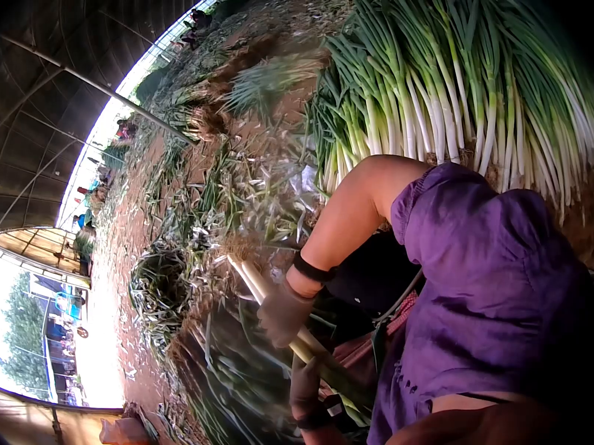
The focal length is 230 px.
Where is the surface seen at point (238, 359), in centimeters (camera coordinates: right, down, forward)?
(-19.9, 48.5, 68.0)

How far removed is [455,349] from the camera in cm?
15.7

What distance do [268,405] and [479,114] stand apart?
1.15m

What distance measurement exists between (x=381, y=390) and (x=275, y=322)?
0.799 ft

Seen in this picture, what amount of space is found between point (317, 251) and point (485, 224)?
0.23 meters

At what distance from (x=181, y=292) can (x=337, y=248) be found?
76.10 inches

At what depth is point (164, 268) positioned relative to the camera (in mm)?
1954

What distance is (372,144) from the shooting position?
814 mm

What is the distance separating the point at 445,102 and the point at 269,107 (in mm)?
1759

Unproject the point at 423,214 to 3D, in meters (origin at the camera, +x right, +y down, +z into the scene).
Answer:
(0.117, -0.007, 0.187)

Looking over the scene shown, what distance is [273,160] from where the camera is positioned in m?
1.66

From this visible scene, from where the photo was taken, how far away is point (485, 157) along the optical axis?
1.782 feet

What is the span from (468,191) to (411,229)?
70 millimetres

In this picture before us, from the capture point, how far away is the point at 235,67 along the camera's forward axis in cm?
240.7

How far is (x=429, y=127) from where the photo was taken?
24.86 inches

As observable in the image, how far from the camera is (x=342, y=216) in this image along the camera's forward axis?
296 mm

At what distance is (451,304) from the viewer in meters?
0.19

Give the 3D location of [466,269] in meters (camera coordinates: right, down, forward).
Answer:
(0.131, 0.036, 0.137)
